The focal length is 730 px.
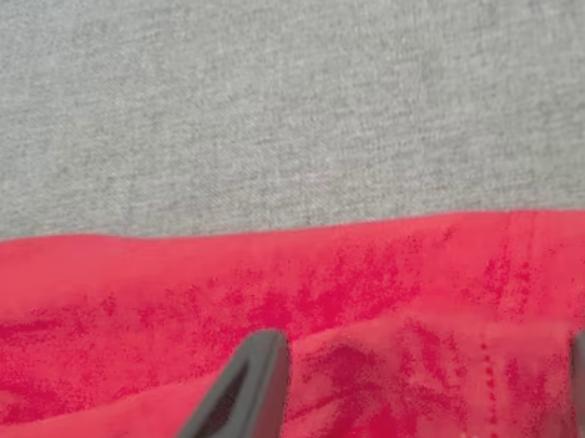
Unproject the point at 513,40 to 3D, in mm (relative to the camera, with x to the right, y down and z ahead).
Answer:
(52, -42, 171)

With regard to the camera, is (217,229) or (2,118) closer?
(217,229)

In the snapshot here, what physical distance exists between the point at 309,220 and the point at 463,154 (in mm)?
38

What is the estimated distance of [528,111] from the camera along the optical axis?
6.32 inches

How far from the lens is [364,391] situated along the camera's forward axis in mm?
129

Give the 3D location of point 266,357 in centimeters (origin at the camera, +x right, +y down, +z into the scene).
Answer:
(-0.3, 1.9, 9.8)

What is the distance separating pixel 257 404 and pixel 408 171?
89 mm

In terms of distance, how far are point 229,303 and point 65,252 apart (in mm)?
48

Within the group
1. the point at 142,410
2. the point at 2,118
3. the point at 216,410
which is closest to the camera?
the point at 216,410

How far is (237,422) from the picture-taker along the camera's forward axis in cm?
8.7

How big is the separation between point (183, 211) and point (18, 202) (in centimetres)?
5.2

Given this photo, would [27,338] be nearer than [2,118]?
Yes

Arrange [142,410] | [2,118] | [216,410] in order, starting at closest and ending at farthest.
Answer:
[216,410] → [142,410] → [2,118]

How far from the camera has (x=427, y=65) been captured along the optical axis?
17.8 cm

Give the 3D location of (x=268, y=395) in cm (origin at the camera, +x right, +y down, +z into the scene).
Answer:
(-0.3, 2.2, 9.2)

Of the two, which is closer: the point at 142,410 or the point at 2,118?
the point at 142,410

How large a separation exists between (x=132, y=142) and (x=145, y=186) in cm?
1.6

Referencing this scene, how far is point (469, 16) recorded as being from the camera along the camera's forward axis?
180mm

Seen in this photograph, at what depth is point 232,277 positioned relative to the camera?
0.516ft

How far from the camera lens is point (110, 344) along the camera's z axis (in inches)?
6.53

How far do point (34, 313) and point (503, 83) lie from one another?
117 mm

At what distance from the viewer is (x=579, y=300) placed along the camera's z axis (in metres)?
0.13

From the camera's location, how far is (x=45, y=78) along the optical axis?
0.765ft
